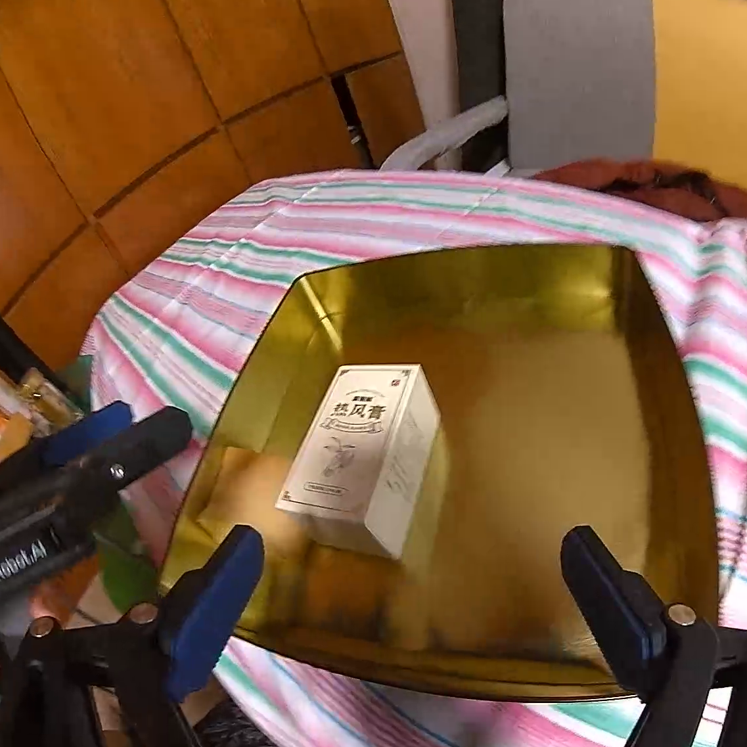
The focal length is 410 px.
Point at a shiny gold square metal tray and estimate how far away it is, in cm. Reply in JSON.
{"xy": [669, 414], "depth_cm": 19.7}
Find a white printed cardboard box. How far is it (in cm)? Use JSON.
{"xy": [361, 454], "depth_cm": 19.4}
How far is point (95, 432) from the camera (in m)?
0.172
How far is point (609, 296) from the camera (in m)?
0.280
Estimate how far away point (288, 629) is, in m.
0.201
